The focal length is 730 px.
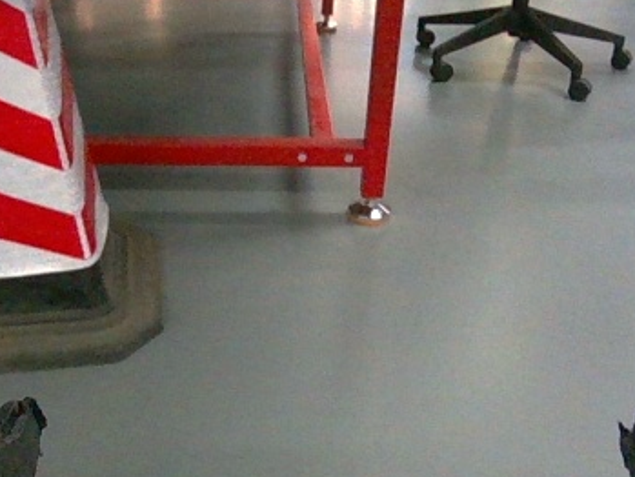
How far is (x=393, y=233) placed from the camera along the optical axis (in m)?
1.316

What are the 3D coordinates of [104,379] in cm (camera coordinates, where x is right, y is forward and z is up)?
(-28.5, 94.6, -18.9)

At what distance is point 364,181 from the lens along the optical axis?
131.7 cm

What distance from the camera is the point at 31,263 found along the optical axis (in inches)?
37.86

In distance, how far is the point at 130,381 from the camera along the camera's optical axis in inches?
37.21

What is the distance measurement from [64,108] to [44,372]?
356mm

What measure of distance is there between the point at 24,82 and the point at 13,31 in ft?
0.202

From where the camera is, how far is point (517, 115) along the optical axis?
6.135 ft

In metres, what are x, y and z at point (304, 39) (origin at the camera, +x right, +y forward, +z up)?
(-0.036, 1.865, 0.509)

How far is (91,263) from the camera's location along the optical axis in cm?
98.8

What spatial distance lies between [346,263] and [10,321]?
1.776ft

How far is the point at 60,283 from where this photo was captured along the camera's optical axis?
0.985 meters

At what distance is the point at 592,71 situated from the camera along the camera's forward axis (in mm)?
2215

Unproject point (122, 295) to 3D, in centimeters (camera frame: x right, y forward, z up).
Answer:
(-28.9, 105.4, -8.5)

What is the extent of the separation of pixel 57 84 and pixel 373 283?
1.852ft

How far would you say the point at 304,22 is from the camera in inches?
79.19
